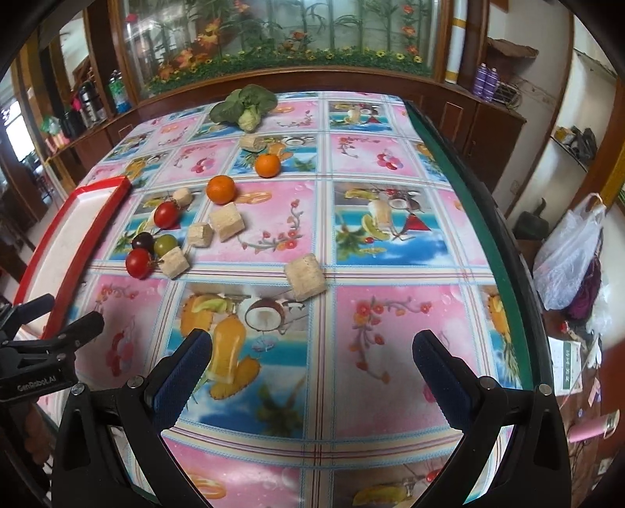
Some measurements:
1. Would someone who claims the red tomato @ 166,215 lies left of the image centre be mistaken?
No.
2. Which direction, left or right, must x grow across the image so that the red tomato @ 166,215 gets a smaller x than the beige cut chunk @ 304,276?
Right.
